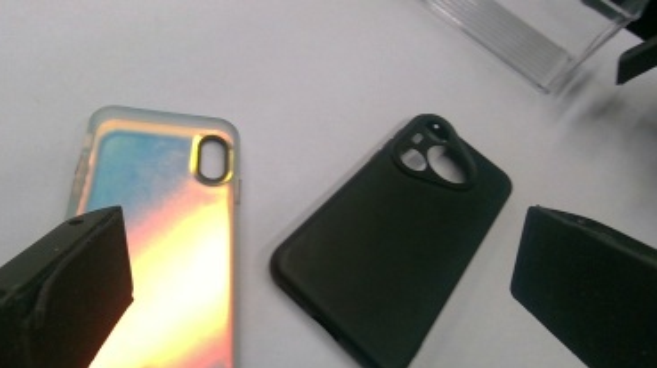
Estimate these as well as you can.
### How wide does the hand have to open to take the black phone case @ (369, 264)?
The span of the black phone case @ (369, 264) from edge to edge is 75 mm.

